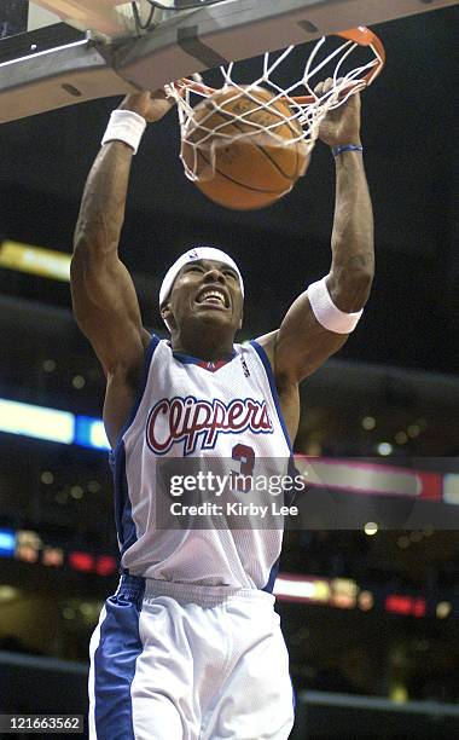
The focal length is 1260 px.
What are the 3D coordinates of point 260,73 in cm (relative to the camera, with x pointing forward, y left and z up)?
(670, -16, 158)

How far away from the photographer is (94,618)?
25.3ft

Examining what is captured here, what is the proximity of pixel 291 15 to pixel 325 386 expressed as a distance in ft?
18.4

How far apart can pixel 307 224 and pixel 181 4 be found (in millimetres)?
4918

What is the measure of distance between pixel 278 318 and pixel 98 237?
14.9 feet

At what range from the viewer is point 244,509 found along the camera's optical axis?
10.1ft

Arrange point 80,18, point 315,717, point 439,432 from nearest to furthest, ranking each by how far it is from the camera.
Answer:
1. point 80,18
2. point 315,717
3. point 439,432

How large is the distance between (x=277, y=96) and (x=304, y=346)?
0.66 metres

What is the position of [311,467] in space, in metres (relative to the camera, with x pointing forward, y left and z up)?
(7.77, -0.50, -0.60)

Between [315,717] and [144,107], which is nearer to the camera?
[144,107]

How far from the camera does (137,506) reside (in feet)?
10.2

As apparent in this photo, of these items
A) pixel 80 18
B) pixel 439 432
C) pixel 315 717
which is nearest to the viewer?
pixel 80 18

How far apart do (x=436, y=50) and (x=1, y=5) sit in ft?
16.3

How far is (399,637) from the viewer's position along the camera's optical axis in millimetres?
8008

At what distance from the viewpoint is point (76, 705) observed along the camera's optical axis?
6.94 metres

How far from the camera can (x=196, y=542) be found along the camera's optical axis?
303 cm

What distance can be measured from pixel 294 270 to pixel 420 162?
3.62ft

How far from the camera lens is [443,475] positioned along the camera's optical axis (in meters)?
8.03

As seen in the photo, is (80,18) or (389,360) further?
(389,360)

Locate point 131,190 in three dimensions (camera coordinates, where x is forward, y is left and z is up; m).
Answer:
(7.77, 0.61, 1.11)

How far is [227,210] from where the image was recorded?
25.7ft

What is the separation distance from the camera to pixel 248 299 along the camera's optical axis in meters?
7.71

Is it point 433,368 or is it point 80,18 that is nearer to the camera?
point 80,18
